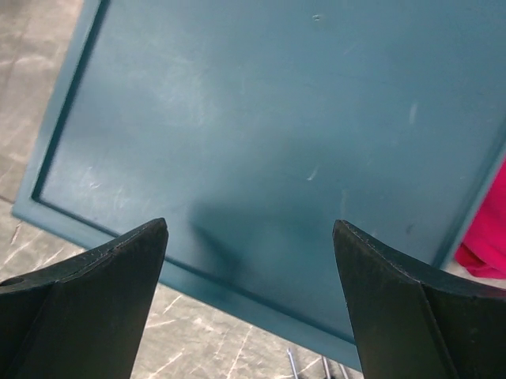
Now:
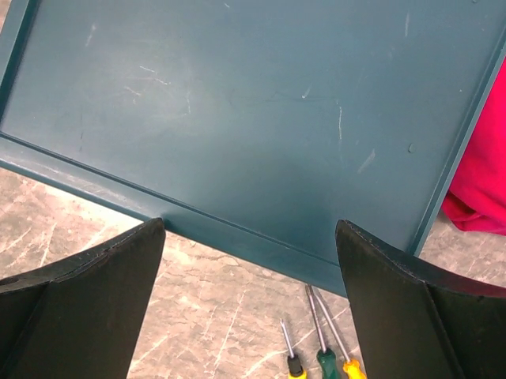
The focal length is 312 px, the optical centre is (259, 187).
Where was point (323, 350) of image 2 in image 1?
[328, 377]
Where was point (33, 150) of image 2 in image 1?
[67, 217]
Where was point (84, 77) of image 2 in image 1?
[111, 154]
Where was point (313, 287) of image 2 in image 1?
hidden
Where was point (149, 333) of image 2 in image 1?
[166, 349]
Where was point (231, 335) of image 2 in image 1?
[241, 357]
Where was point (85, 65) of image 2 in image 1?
[113, 144]
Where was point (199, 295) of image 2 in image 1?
[213, 318]
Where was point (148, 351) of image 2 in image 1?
[164, 365]
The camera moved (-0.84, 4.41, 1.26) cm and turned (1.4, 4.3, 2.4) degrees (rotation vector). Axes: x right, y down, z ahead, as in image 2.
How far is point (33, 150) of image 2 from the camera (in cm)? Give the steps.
Same point in image 1: (67, 217)
Lens distortion: small
Corrected for the turn = (67, 217) rotated by (-1.4, -4.3, -2.4) degrees = (34, 235)
Shift in y = 235 − 150 = 85 px
Pixels from centre = 235 − 187 = 48 px
Depth = (focal length × move down − pixels from centre × move ahead) / shift = (312 × 4.41 − 48 × 1.26) / 85 = (1375.92 − 60.48) / 85 = 1315.44 / 85 = 15.5 cm
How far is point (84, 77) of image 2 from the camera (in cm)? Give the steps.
Same point in image 1: (111, 154)
Lens distortion: small
Corrected for the turn = (111, 154) rotated by (-1.4, -4.3, -2.4) degrees = (80, 167)
Shift in y = 167 − 77 = 90 px
Pixels from centre = 167 − 187 = -20 px
Depth = (focal length × move down − pixels from centre × move ahead) / shift = (312 × 4.41 − (-20) × 1.26) / 90 = (1375.92 − (-25.2)) / 90 = 1401.12 / 90 = 15.6 cm
